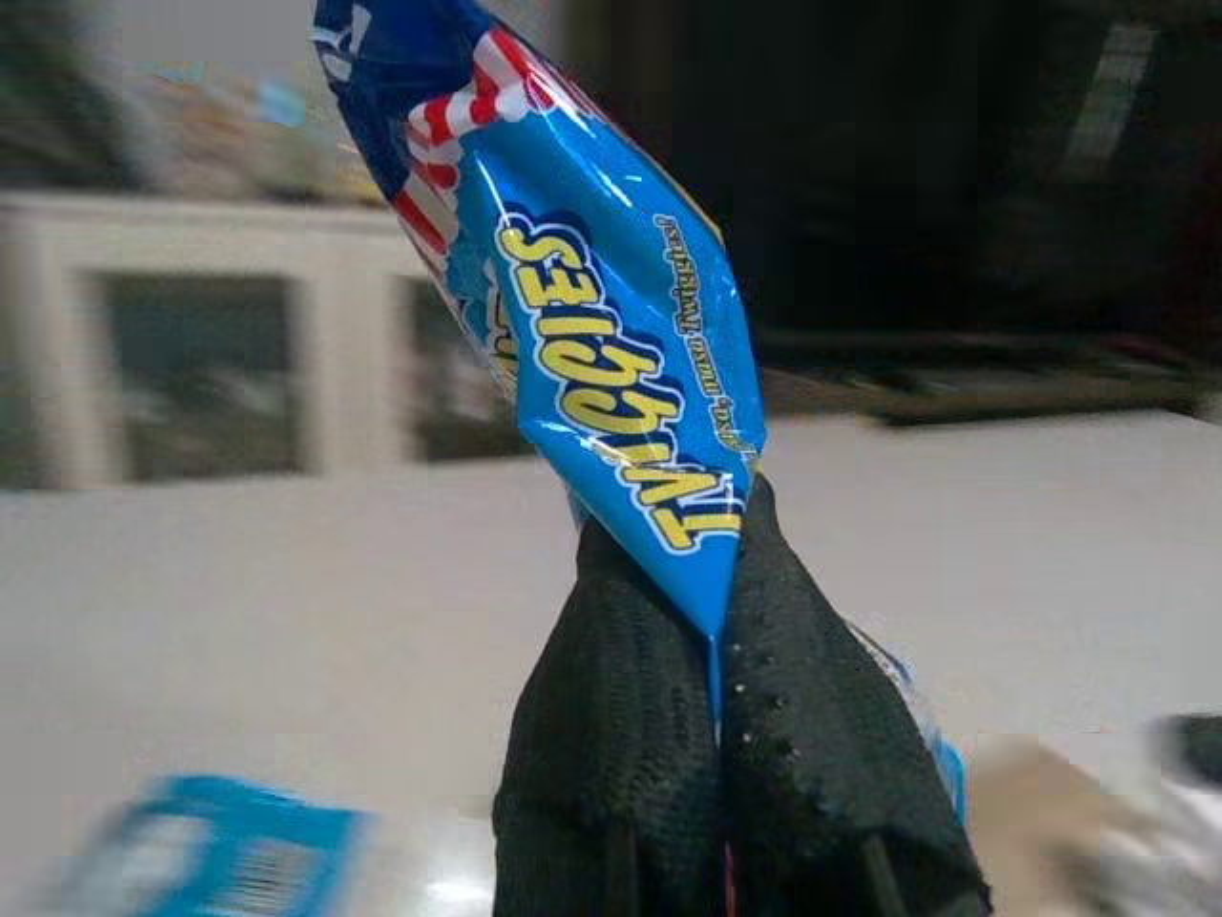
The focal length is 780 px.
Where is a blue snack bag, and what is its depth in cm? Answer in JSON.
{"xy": [579, 268], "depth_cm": 9.1}
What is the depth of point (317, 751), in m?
0.304
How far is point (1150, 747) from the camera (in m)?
0.338
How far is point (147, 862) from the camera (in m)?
0.244
